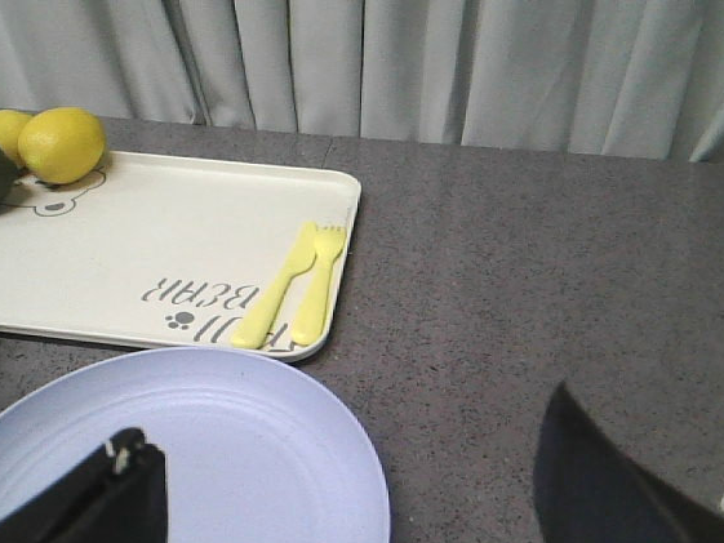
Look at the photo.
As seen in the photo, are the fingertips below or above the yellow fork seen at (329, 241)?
Below
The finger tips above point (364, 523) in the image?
Yes
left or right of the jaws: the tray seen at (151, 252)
Left
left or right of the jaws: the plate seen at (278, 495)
Left
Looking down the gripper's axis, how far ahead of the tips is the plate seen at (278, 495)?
About 0.184 metres
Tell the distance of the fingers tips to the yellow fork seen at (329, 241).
About 0.415 metres
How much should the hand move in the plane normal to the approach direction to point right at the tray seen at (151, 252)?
Left: 0.154 metres and down: 0.079 metres
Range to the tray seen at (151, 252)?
About 0.520 metres
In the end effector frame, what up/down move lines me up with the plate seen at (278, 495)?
Down: 0.150 metres
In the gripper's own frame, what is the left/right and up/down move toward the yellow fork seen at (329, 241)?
Left: 0.009 metres and down: 0.072 metres
